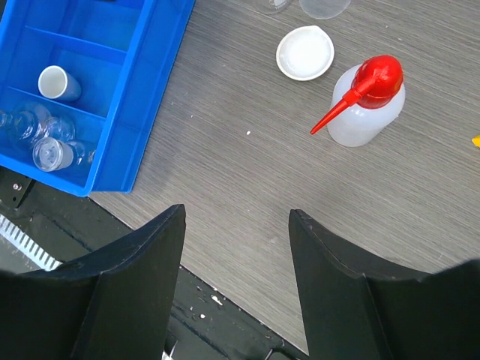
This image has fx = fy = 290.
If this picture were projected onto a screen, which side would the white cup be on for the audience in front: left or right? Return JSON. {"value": "left"}
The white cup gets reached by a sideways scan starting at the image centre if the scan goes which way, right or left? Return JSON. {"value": "left"}
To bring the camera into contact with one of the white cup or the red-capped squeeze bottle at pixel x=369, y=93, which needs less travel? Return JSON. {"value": "the red-capped squeeze bottle"}
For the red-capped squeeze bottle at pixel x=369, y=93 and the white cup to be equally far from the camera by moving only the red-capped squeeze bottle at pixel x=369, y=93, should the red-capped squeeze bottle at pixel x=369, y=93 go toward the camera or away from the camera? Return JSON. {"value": "away from the camera"}
